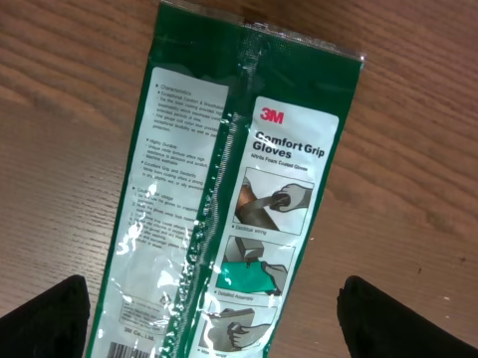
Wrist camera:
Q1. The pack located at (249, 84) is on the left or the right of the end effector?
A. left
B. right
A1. B.

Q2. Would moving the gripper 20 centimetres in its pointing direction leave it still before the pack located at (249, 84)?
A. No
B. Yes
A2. A.

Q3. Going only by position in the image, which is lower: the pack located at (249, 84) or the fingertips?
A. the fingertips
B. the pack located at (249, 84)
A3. A.

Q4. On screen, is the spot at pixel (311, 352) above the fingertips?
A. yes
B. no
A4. B.

